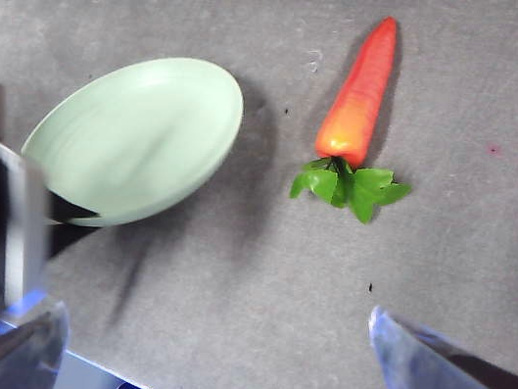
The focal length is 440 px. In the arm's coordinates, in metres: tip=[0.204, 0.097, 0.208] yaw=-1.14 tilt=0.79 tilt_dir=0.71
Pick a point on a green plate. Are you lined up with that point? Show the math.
Green plate: at (135, 141)
Spot straight below the gripper: (296, 372)
Offset right in the picture ~ -0.130 m
Offset up in the picture ~ 0.196 m
Picture right, in the arm's axes = (cos(yaw), sin(yaw)) = (cos(-1.14), sin(-1.14)) = (0.418, -0.909)
Picture up, in the arm's axes = (-sin(yaw), cos(yaw)) = (0.909, 0.418)
Move = offset right * picture right + offset up * picture up = -0.130 * (0.418, -0.909) + 0.196 * (0.909, 0.418) = (0.124, 0.200) m
New position = tip + move = (0.204, 0.097) + (0.124, 0.200) = (0.328, 0.297) m
Distance to move = sqrt(0.124**2 + 0.200**2) = 0.235 m
Lined up (within 0.02 m)? 0.235 >= 0.02, so no
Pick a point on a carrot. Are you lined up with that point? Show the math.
Carrot: at (345, 134)
Spot straight below the gripper: (296, 372)
Offset right in the picture ~ 0.048 m
Offset up in the picture ~ 0.160 m
Picture right, in the arm's axes = (cos(yaw), sin(yaw)) = (cos(-1.14), sin(-1.14)) = (0.418, -0.909)
Picture up, in the arm's axes = (-sin(yaw), cos(yaw)) = (0.909, 0.418)
Move = offset right * picture right + offset up * picture up = 0.048 * (0.418, -0.909) + 0.160 * (0.909, 0.418) = (0.166, 0.023) m
New position = tip + move = (0.204, 0.097) + (0.166, 0.023) = (0.370, 0.120) m
Distance to move = sqrt(0.166**2 + 0.023**2) = 0.168 m
Lined up (within 0.02 m)? 0.168 >= 0.02, so no
